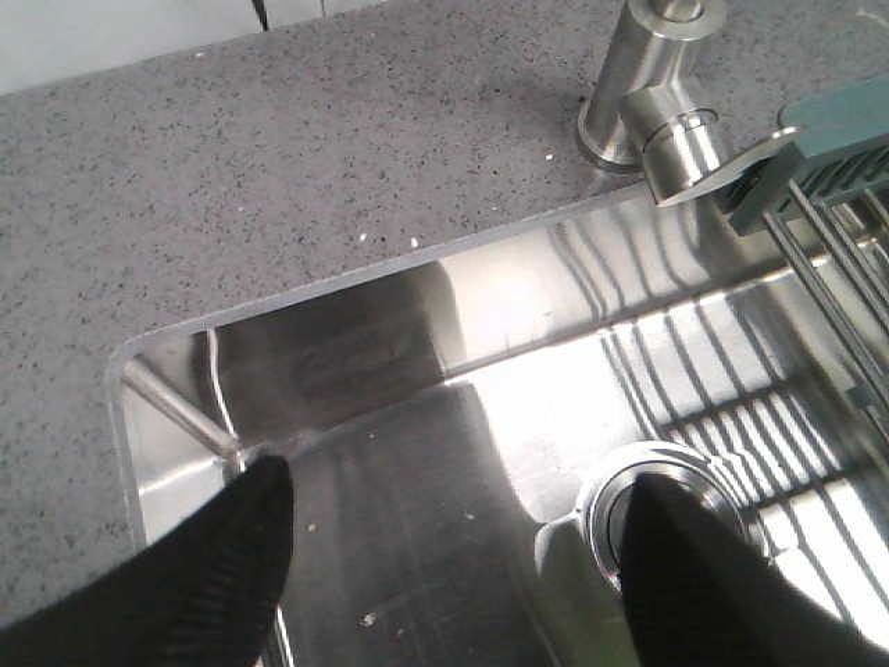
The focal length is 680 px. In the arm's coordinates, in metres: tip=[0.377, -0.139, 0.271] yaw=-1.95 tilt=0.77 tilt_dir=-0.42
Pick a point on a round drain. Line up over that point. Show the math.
Round drain: at (603, 500)
Where the gripper would land: (386, 558)
Gap right in the image ≈ 0.154 m
Gap up in the image ≈ 0.040 m
Image right, in the arm's axes = (cos(yaw), sin(yaw)) = (cos(-1.95), sin(-1.95)) = (-0.370, -0.929)
Image up, in the arm's axes = (-sin(yaw), cos(yaw)) = (0.929, -0.370)
Move = gap right * image right + gap up * image up = 0.154 * (-0.370, -0.929) + 0.040 * (0.929, -0.370) = (-0.020, -0.158) m
Target = tip + move = (0.377, -0.139) + (-0.020, -0.158) = (0.357, -0.297) m
Distance to move = sqrt((-0.020)^2 + (-0.158)^2) = 0.159 m
Already lined up (within 0.02 m)? 0.159 >= 0.02, so no
